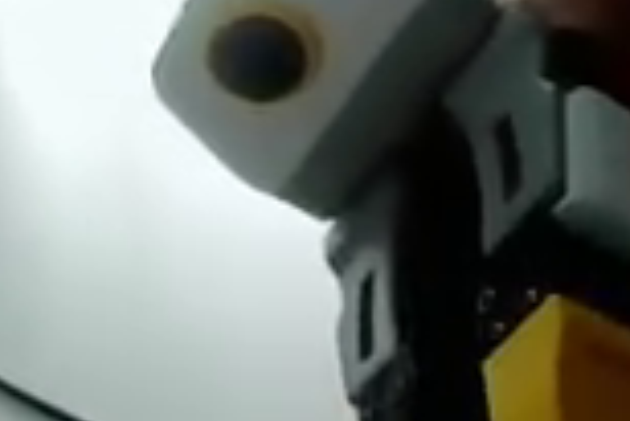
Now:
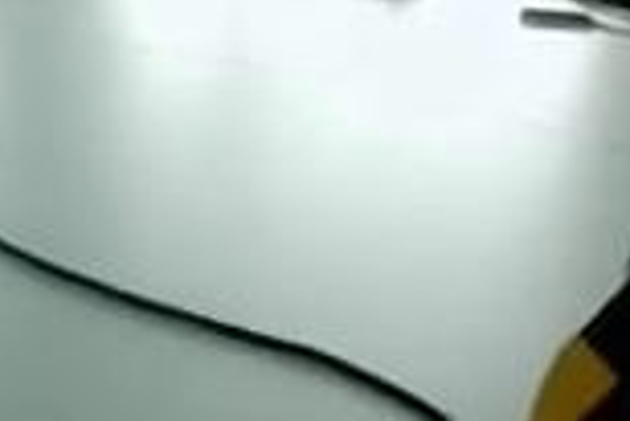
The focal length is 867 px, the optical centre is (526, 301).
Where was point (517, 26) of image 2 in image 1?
hidden
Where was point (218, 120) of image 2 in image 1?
[105, 157]
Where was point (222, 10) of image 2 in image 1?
[104, 43]
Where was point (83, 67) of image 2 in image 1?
out of view
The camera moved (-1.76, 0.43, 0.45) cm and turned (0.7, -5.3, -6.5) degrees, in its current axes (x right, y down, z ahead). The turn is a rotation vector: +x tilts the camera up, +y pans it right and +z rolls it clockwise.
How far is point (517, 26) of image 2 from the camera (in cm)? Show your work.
In image 1: hidden, so can't triangulate
Depth ≈ 121.7 cm
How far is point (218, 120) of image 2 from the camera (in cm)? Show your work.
In image 1: (105, 157)
Lens distortion: too large to triangulate
Depth ≈ 70.5 cm
